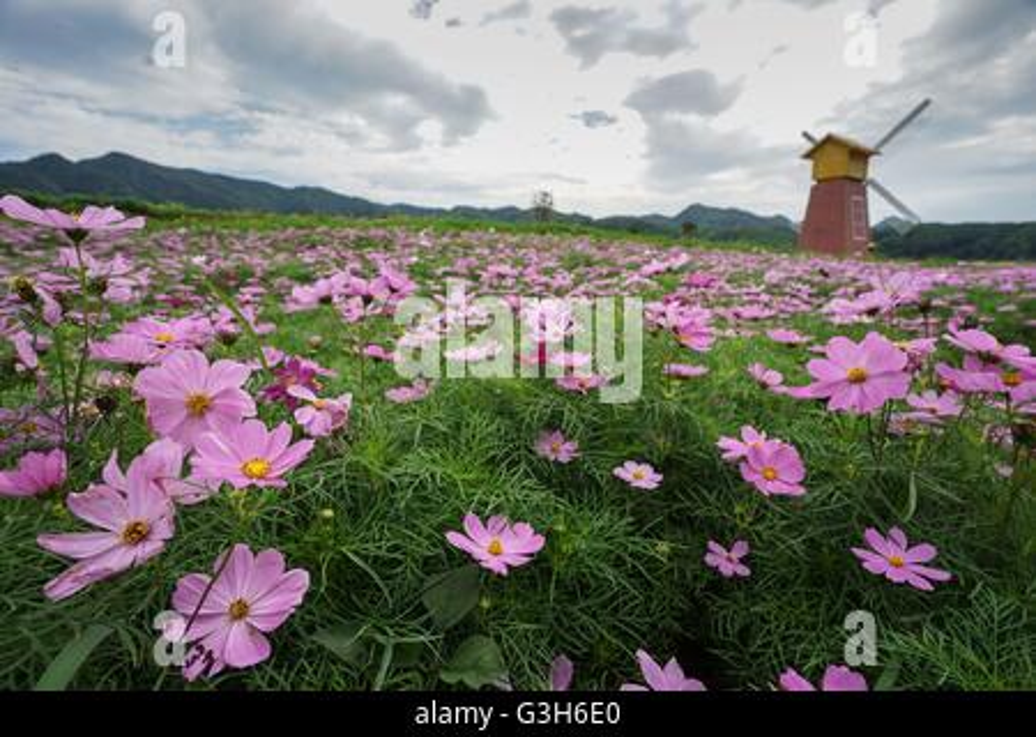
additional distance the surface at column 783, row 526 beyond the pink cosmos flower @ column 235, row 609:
0.188 m
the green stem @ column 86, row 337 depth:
0.433 m
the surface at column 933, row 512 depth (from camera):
0.538 m
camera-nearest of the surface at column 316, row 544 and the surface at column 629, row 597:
the surface at column 316, row 544
